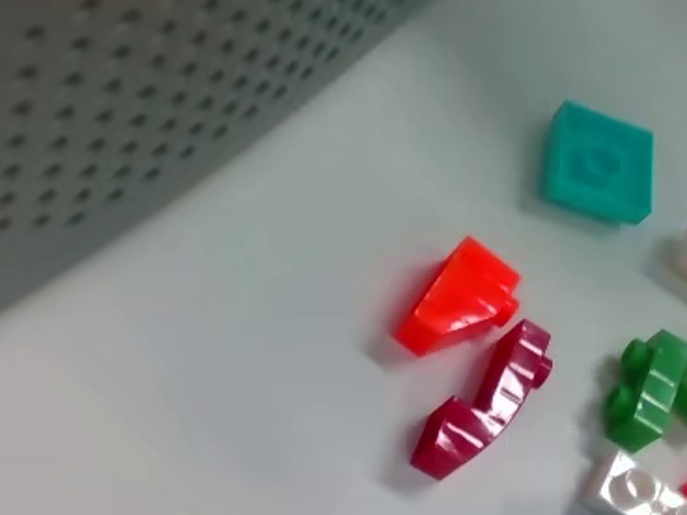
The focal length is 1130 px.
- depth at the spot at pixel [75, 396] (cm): 26.8
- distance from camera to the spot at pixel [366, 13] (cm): 28.8
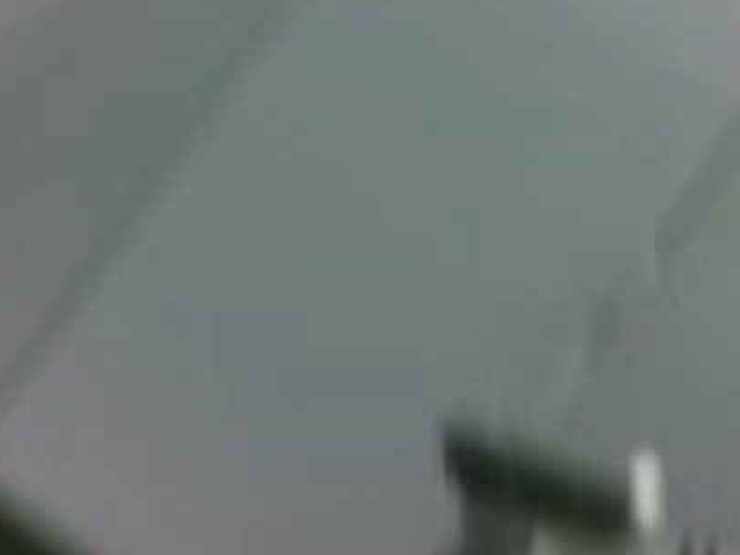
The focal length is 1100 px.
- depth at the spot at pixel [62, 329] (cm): 92.5
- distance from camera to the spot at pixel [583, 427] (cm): 90.8
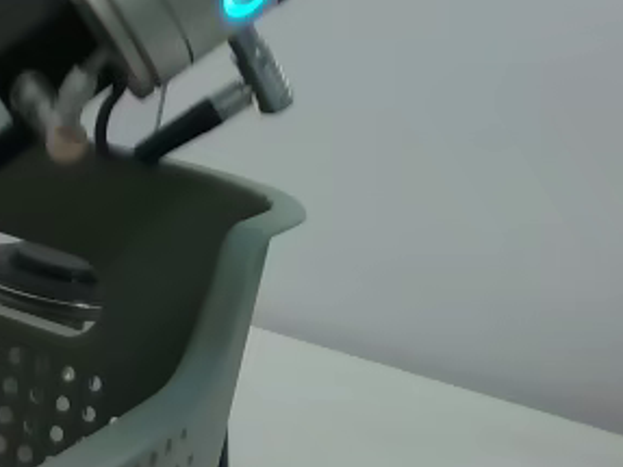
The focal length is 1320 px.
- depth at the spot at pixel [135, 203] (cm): 39.7
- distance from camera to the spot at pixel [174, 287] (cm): 39.5
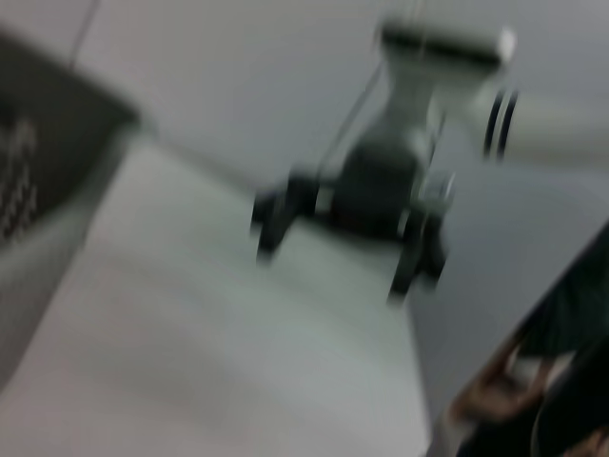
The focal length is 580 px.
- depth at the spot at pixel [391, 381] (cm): 54.9
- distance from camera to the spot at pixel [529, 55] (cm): 78.1
